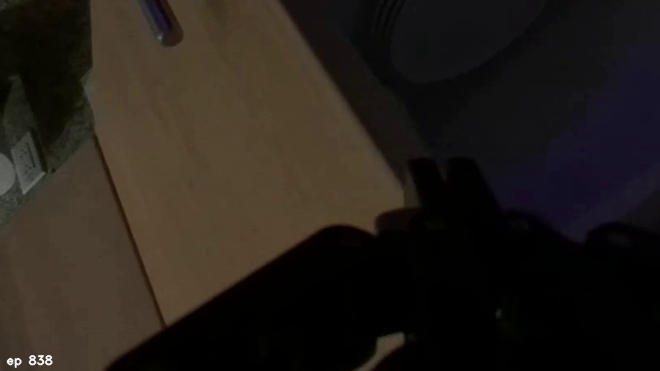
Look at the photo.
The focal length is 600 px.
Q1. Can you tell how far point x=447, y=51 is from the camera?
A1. 652 millimeters

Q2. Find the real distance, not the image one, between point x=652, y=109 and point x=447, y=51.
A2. 230 millimeters

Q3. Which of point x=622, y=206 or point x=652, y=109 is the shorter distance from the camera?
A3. Point x=622, y=206

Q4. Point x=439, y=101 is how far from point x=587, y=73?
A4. 172 millimeters

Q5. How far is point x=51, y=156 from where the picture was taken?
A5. 1134 millimeters

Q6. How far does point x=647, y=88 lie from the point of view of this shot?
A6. 649 millimeters

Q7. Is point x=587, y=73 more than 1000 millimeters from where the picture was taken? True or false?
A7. False

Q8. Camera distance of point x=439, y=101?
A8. 733 millimeters

